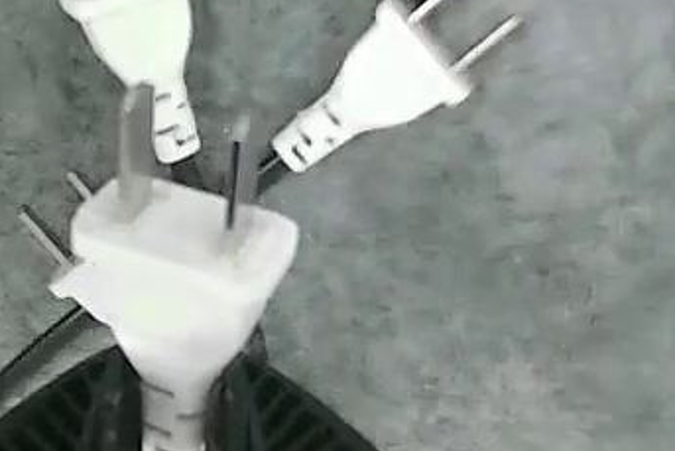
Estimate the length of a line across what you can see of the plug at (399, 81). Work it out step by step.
Physical size ≈ 2.1 cm
Opposite edges: (354, 45), (434, 109)
Size in the image = sqrt((434 - 354)^2 + (109 - 45)^2) = 102 px
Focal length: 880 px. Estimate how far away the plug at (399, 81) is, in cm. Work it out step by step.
Distance from the camera = focal length * physical size / size in the image = 880 * 2.1 / 102 = 18.1 cm
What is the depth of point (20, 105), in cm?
18.5
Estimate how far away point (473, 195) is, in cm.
20.0
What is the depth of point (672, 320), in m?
0.217
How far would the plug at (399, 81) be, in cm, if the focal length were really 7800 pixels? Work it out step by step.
Distance from the camera = focal length * physical size / size in the image = 7800 * 2.1 / 102 = 160.6 cm
